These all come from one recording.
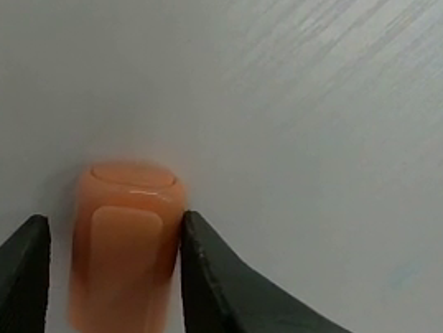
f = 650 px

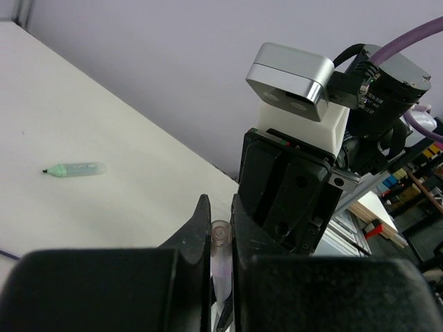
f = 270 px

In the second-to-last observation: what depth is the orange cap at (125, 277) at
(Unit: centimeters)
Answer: about 13.6 cm
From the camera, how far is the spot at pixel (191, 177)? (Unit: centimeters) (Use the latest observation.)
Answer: about 66.3 cm
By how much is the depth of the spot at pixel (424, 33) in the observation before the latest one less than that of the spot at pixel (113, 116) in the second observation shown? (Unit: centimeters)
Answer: 50.4 cm
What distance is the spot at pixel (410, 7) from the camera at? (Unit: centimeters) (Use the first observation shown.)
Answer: about 13.7 cm
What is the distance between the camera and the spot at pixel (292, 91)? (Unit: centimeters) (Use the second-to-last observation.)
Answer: about 14.1 cm
